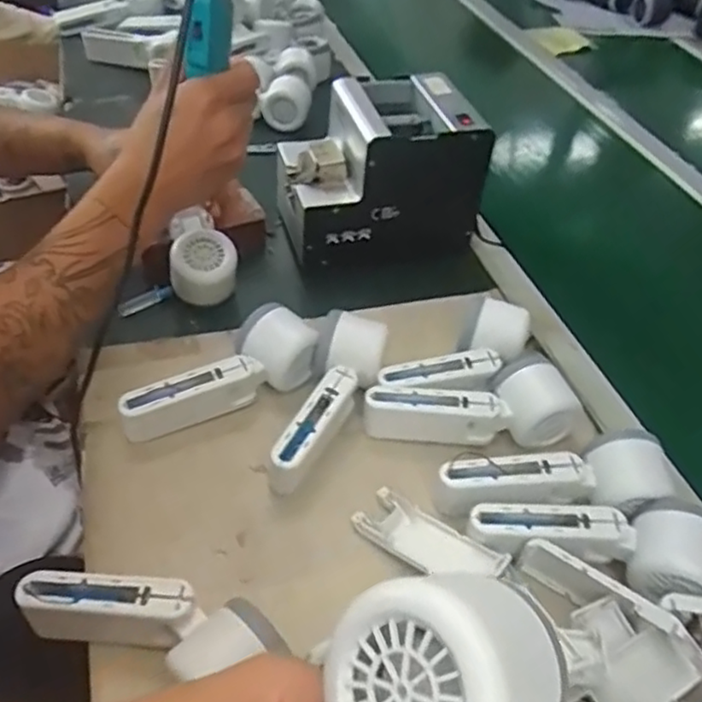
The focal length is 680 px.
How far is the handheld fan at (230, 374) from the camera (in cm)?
54.1
